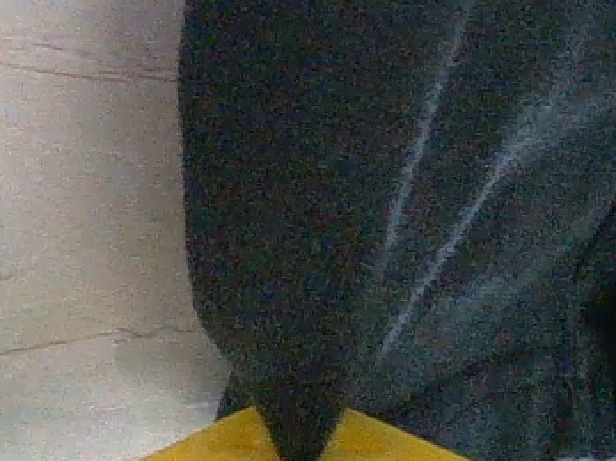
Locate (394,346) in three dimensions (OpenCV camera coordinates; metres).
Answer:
(0.016, 0.021, 0.128)

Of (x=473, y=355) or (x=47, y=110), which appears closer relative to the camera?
(x=47, y=110)

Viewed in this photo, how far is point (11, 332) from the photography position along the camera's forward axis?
9.4cm

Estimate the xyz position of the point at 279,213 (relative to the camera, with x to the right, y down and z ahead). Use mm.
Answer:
(-4, -2, 89)

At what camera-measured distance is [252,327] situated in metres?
0.093

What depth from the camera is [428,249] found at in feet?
0.384

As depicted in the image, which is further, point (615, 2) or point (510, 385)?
point (510, 385)

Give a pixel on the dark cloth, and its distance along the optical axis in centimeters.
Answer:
(480, 75), 10.8 centimeters

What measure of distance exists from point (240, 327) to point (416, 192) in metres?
0.037

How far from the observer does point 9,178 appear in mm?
83

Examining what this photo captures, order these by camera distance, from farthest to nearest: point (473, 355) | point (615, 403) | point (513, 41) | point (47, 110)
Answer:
point (615, 403)
point (473, 355)
point (513, 41)
point (47, 110)

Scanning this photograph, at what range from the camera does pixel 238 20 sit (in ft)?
0.267

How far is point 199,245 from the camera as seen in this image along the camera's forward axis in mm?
96

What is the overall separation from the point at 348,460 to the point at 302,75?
4.5 centimetres

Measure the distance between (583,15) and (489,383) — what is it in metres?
0.079

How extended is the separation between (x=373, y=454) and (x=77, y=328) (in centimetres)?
4.6

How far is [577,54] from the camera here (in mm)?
116

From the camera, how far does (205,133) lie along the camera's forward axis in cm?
8.9
